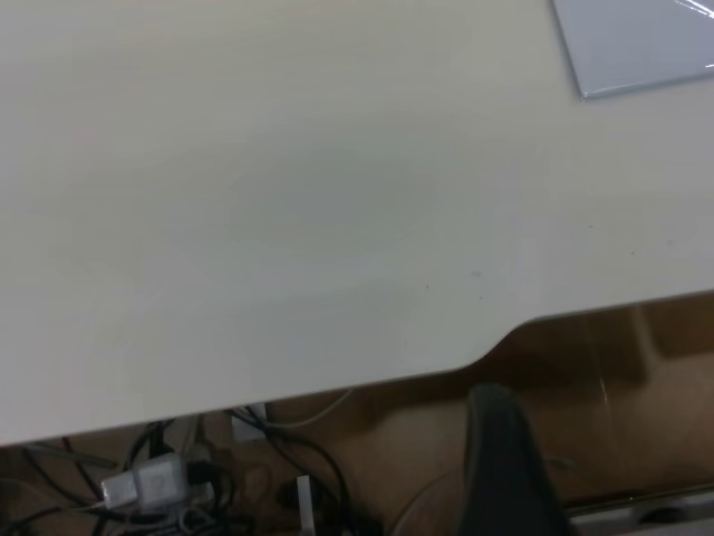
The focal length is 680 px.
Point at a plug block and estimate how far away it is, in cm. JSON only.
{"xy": [157, 481], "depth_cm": 112.9}
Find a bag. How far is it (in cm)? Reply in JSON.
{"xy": [636, 46], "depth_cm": 49.4}
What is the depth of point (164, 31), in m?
0.503
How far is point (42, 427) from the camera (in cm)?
43.4
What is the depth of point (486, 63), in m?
0.493
